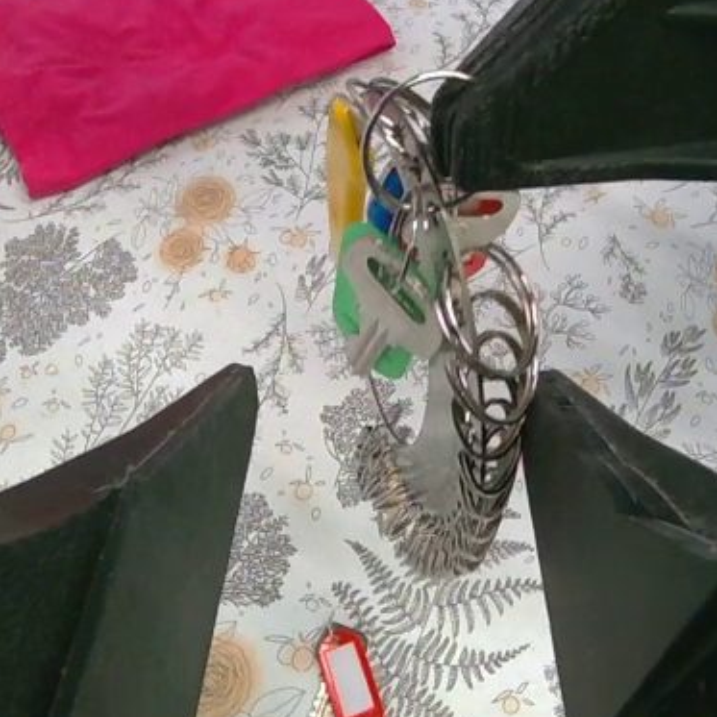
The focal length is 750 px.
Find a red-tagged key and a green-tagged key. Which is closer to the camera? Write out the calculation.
Red-tagged key: pixel (345, 679), depth ≈ 34.6 cm
Green-tagged key: pixel (364, 308), depth ≈ 13.9 cm
Compare the depths: 13.9 < 34.6
Closer: green-tagged key
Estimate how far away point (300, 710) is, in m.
0.342
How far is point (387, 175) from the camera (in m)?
0.121
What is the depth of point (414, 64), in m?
0.573
